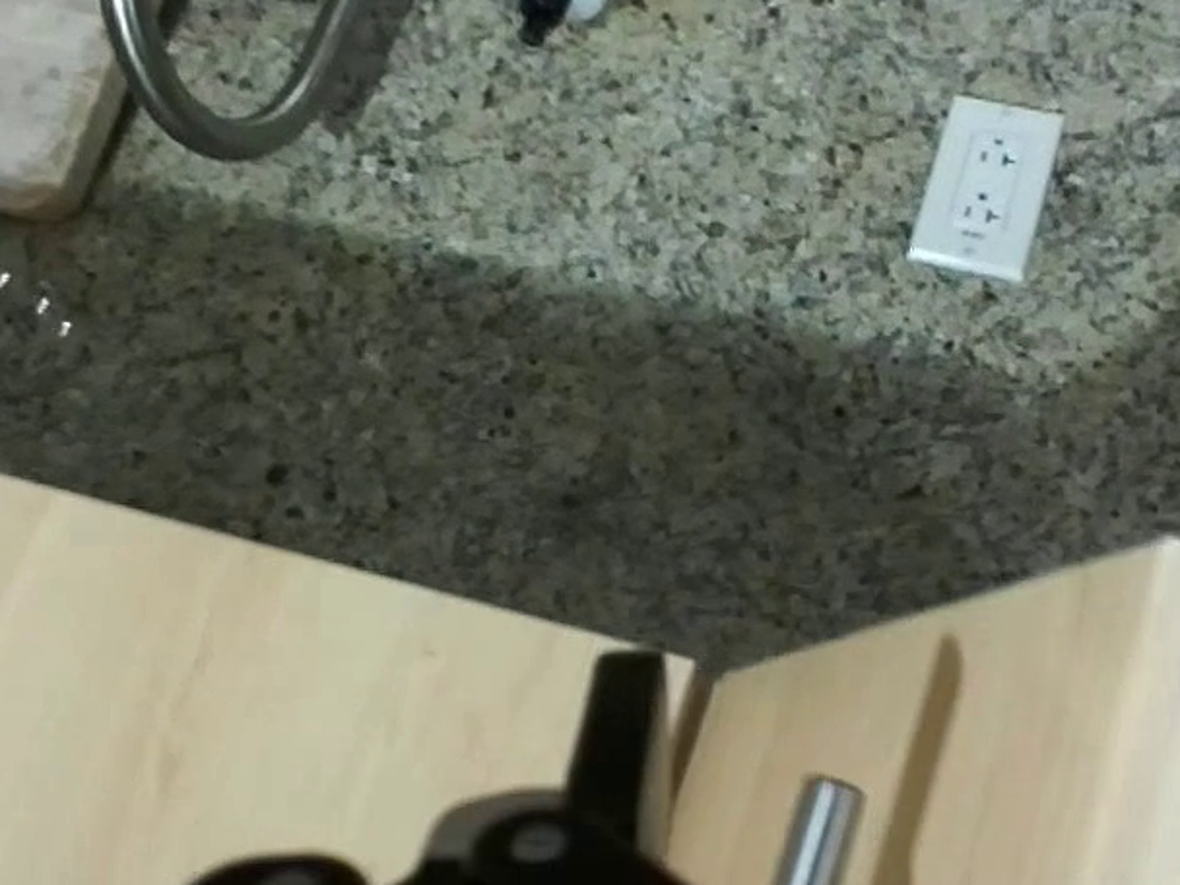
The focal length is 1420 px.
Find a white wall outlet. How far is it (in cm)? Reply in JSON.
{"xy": [979, 218], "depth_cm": 83.3}
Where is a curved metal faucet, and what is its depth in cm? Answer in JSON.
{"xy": [228, 136], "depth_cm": 77.0}
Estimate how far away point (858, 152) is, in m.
0.85
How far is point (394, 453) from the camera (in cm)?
82.6
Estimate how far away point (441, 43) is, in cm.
90.6
